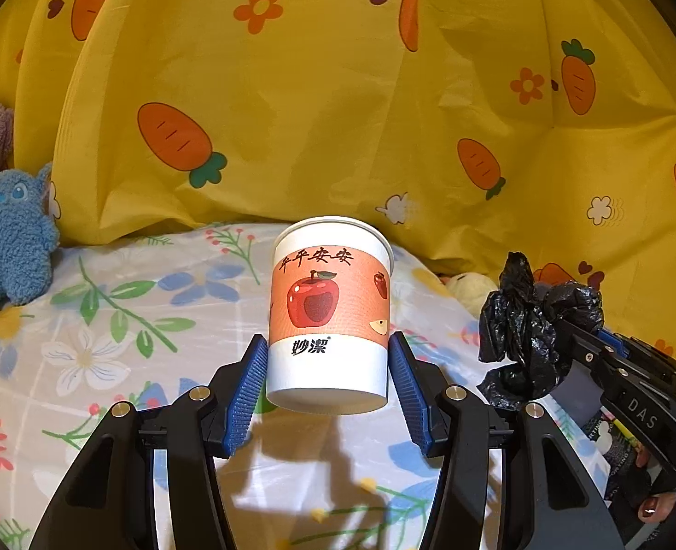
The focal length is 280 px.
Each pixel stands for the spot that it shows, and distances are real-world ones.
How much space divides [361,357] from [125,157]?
0.393m

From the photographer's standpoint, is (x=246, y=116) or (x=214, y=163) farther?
(x=214, y=163)

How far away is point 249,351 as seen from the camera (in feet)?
0.334

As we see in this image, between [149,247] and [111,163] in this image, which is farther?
[149,247]

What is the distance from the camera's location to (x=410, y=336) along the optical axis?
30.7cm

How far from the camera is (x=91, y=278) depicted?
248 mm

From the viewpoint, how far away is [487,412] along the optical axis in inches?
2.61

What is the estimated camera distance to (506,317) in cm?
15.5

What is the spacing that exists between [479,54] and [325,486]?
2.170 ft

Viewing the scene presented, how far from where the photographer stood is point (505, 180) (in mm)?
531

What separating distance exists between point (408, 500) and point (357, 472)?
1.84 inches

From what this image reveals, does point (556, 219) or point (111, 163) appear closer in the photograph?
point (111, 163)

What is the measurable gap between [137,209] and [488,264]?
0.742 metres

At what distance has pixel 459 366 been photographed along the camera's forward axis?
0.287 m

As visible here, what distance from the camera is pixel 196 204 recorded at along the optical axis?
39.3cm

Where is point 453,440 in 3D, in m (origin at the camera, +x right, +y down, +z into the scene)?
(0.031, 0.043, 0.060)

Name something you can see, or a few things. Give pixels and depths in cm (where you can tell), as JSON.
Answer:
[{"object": "floral sheet", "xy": [101, 328], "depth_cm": 20.8}, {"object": "paper cup", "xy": [329, 314], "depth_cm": 10.9}, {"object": "blue plush", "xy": [7, 250]}]

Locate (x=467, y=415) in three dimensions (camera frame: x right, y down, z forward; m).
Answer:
(0.037, 0.040, 0.066)
